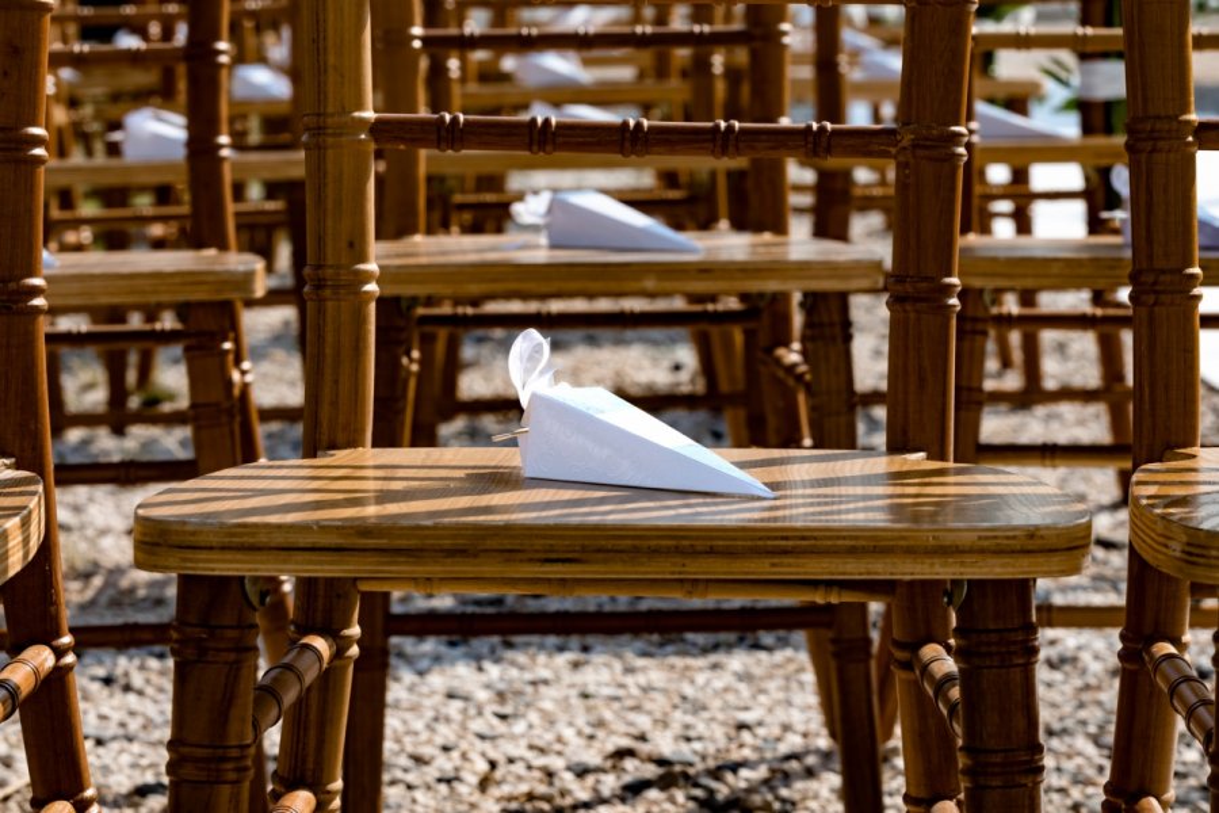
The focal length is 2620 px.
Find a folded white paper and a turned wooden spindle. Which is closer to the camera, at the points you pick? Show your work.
Folded white paper: at (608, 435), depth ~ 124.2 cm
Turned wooden spindle: at (638, 137), depth ~ 139.9 cm
Compare the depths: 124.2 < 139.9
Closer: folded white paper
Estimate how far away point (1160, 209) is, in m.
1.358
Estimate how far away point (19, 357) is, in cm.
134.0
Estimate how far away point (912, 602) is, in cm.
129.2
